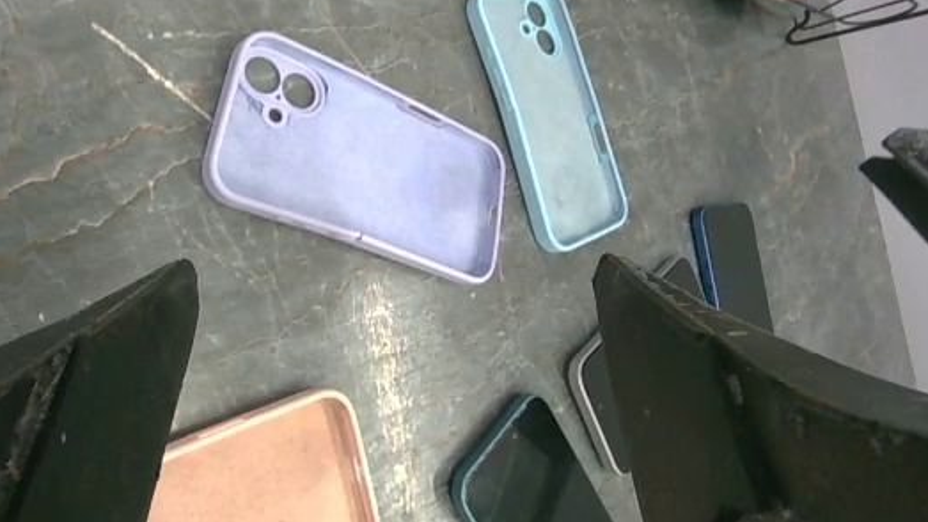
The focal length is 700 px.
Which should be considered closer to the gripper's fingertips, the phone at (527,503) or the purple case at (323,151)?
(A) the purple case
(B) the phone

A

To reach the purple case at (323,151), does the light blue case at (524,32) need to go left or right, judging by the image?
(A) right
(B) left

B

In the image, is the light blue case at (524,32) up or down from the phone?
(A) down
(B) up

B

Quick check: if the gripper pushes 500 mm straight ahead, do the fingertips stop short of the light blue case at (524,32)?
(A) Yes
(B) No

B

